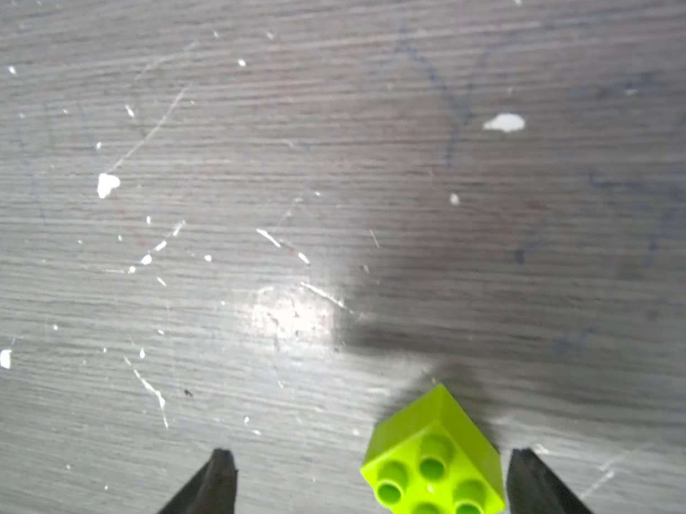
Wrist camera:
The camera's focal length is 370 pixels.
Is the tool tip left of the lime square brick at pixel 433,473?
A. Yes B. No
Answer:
A.
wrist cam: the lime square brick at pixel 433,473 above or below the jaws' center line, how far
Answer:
down by 0.9 cm
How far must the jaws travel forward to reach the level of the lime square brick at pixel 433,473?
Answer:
0.5 cm
